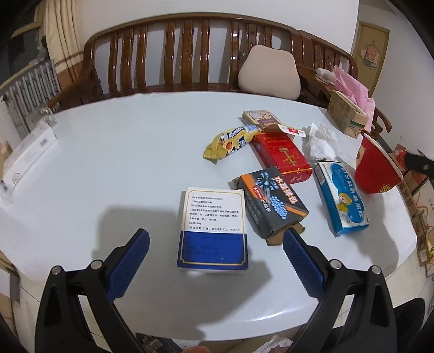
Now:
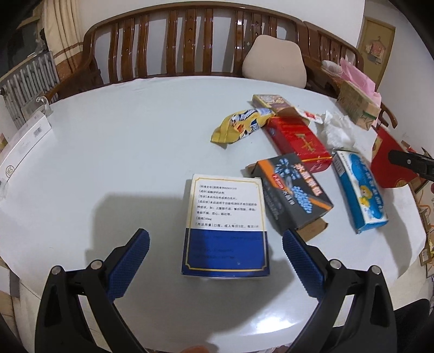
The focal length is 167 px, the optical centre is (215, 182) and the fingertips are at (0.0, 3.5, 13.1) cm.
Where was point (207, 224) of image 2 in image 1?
[197, 228]
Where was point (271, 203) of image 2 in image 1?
[252, 211]
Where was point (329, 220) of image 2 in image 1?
[305, 224]
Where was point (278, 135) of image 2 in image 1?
[263, 150]
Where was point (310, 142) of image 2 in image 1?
[291, 155]
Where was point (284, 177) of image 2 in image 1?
[263, 188]
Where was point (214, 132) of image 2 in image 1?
[206, 149]
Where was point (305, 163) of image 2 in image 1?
[285, 175]
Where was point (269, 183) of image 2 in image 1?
[250, 194]
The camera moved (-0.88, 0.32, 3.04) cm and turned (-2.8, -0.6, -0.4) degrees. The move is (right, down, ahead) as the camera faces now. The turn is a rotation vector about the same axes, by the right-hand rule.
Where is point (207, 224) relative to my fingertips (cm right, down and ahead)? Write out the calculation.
Match in image 1: (197, 228)
Lens distortion: small
With the camera's turn undone = (197, 228) rotated by (2.8, 0.6, 0.4) degrees = (199, 219)
Shift in x = 199 - 207 = -8 px, too small to triangulate
Estimated depth: about 11.6 cm
Right of the camera = (x - centre x) * depth / focal length = (207 - 215) * 11.6 / 167 = -0.6 cm
Down from the camera = (y - centre y) * depth / focal length = (224 - 182) * 11.6 / 167 = 2.9 cm
From the fingertips = (right, down, depth) - fingertips = (-0.6, 2.9, 11.6) - (0.0, 3.5, 13.1) = (-0.6, -0.6, -1.5) cm
Between the fingers? yes
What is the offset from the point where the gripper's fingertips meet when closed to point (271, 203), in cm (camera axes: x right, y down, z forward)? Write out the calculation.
Match in image 1: (252, 211)
Lens distortion: small
With the camera's turn undone = (252, 211) rotated by (2.8, 0.6, 0.4) degrees = (253, 203)
Shift in x = 253 - 271 = -18 px
Pixels from centre = 253 - 215 = 38 px
Depth = (focal length * move right - pixels from centre * move ahead) / shift = (167 * (-0.88) - 38 * 3.04) / (-18) = (-146.96 - 115.52) / (-18) = -262.48 / (-18) = 14.6 cm
Right of the camera: about 5.1 cm
Down from the camera: about 1.9 cm
From the fingertips = (right, down, depth) - fingertips = (5.1, 1.9, 14.6) - (0.0, 3.5, 13.1) = (5.1, -1.6, 1.5) cm
Between the fingers? no
